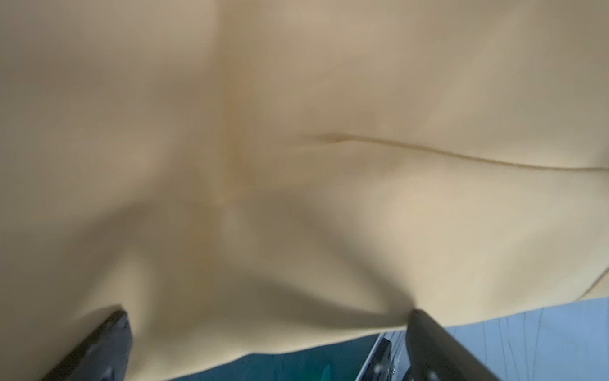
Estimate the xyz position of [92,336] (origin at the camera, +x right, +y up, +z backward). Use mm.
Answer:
(-58, -37, -79)

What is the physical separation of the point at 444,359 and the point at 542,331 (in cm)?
52.9

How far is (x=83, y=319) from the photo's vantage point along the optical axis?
0.276 ft

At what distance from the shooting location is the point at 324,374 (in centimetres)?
25.0

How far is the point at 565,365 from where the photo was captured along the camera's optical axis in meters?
0.503

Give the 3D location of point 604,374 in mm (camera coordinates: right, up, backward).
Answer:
(393, -224, -480)

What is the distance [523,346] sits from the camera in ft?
1.708

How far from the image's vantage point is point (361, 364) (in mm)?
323

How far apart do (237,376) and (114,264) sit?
100 mm

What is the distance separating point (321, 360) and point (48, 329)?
0.201 meters

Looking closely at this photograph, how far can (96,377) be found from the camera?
76 mm

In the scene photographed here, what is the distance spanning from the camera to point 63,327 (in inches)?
3.15

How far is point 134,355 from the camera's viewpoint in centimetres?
9.8

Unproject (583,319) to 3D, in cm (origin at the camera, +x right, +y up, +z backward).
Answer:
(36.2, -15.5, -46.5)

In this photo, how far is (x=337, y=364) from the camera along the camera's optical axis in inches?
10.63
